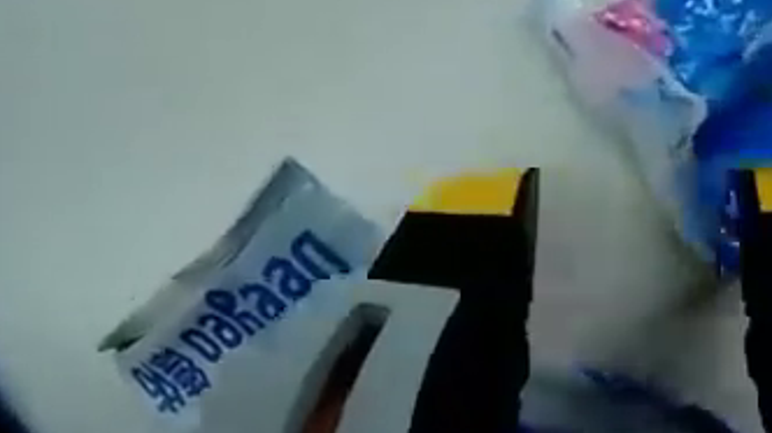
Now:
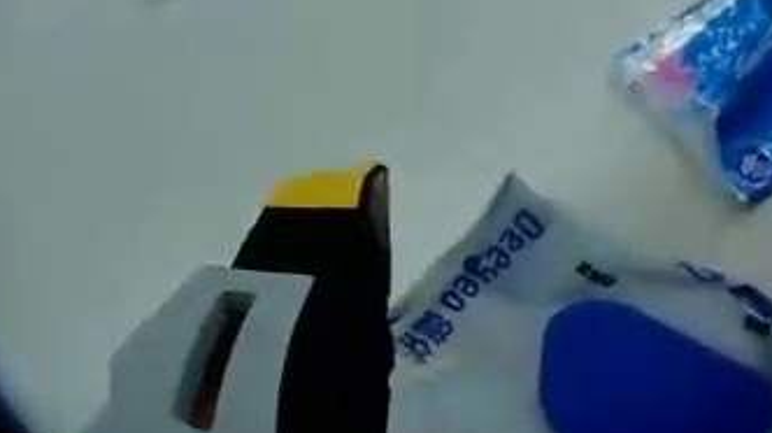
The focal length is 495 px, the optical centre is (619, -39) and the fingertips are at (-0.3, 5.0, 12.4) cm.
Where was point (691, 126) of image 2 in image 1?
[654, 125]
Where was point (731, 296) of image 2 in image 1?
[666, 423]
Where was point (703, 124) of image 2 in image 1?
[675, 125]
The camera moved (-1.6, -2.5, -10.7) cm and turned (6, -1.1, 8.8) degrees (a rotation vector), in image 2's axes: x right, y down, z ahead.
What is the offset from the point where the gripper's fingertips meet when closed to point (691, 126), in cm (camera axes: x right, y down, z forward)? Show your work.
Same point in image 1: (654, 125)
Lens distortion: too large to triangulate
Depth by eye ≈ 22.2 cm
Right of the camera ≈ 3.4 cm
Down from the camera ≈ 7.8 cm
From the fingertips = (right, down, depth) − fingertips = (3.4, 7.8, 22.2) − (-0.3, 5.0, 12.4) = (3.7, 2.8, 9.8) cm
Would closing now pinch that exact spot? no
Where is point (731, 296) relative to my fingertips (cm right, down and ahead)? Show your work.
Same point in image 1: (666, 423)
Lens distortion: too large to triangulate
Depth by eye ≈ 18.5 cm
Right of the camera ≈ 5.1 cm
Down from the camera ≈ 15.4 cm
From the fingertips = (right, down, depth) − fingertips = (5.1, 15.4, 18.5) − (-0.3, 5.0, 12.4) = (5.4, 10.4, 6.1) cm
Would closing now pinch that exact spot? no
